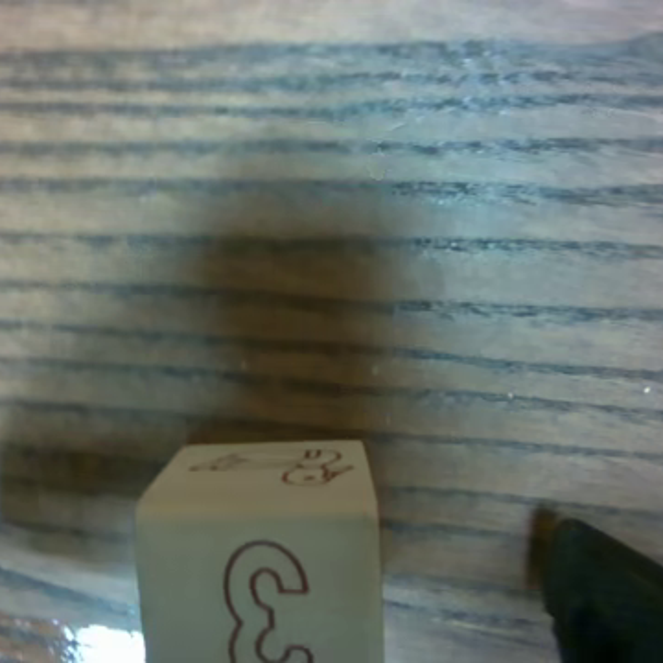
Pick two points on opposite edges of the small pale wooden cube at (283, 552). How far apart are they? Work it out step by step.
True size ≈ 2.9 cm
Edge pixels: (137, 552), (378, 552)
Apparent size = 378 - 137 = 241 px
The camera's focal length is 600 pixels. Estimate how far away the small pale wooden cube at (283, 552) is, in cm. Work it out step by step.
Distance = focal length × true size / apparent size = 600 × 2.9 / 241 = 7.2 cm
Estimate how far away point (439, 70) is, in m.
0.095
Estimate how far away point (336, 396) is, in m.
0.101
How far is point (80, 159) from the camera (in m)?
0.101
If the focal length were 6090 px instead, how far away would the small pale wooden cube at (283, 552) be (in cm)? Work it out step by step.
Distance = focal length × true size / apparent size = 6090 × 2.9 / 241 = 73.3 cm
